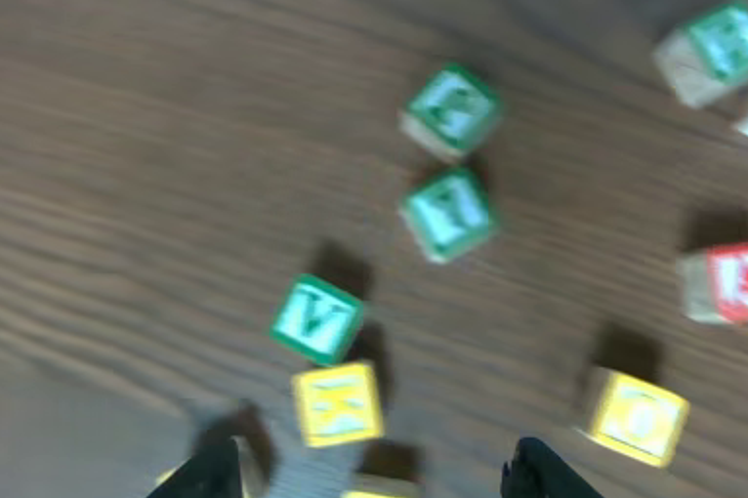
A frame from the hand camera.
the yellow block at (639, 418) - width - 34 millimeters
